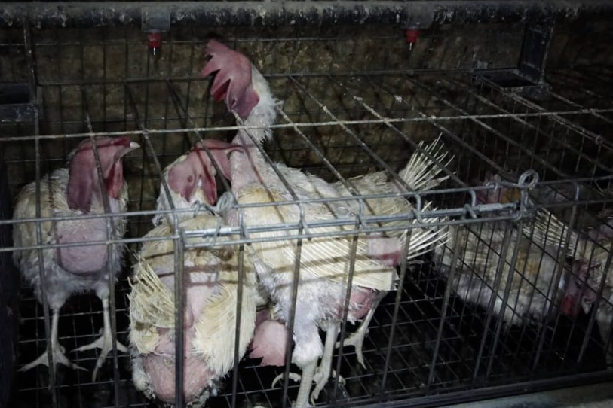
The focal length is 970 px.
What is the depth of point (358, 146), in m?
1.494
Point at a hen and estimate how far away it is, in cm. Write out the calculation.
Position in the image: (282, 241)
Edges: (214, 41), (329, 373)
Size in pixels = √((329 - 214)² + (373 - 41)²) = 351 px
Real size ≈ 42.1 cm
Depth = focal length · real size / size in pixels = 970 · 42.1 / 351 = 116.3 cm
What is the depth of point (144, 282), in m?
1.155
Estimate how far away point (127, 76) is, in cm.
133.6
